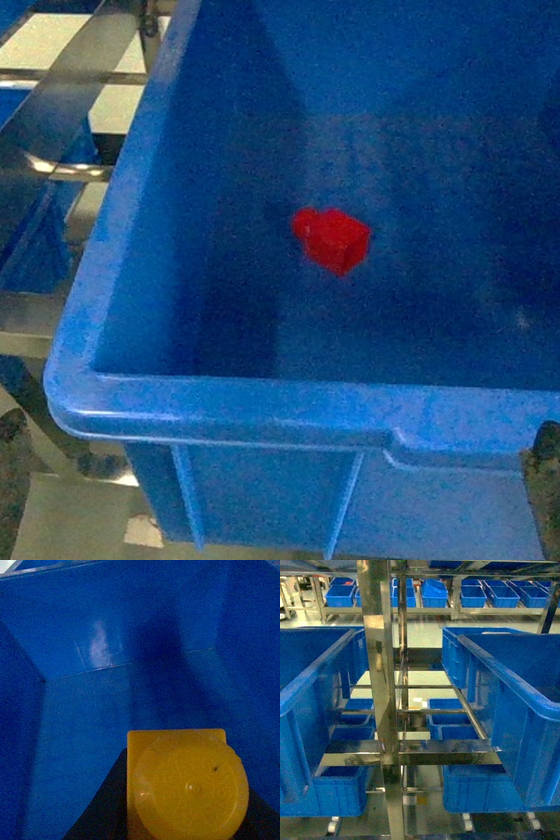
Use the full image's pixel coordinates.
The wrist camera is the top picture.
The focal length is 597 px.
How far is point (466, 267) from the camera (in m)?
0.471
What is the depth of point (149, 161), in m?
0.287
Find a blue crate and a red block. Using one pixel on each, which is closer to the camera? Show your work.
Blue crate: pixel (334, 420), depth ~ 18.6 cm
Red block: pixel (332, 239), depth ~ 45.0 cm
Comparison: 18.6 < 45.0
Closer to the camera: blue crate
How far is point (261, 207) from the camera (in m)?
0.525
